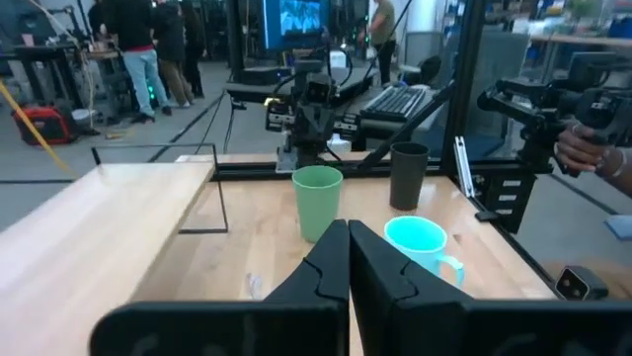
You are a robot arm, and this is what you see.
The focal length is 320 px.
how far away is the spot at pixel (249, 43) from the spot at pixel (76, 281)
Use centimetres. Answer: I'd say 104.9 cm.
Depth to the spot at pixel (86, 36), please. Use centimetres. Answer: 378.8 cm, roughly.
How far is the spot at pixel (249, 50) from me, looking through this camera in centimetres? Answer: 116.1 cm, roughly.
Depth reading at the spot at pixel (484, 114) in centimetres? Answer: About 199.3 cm.
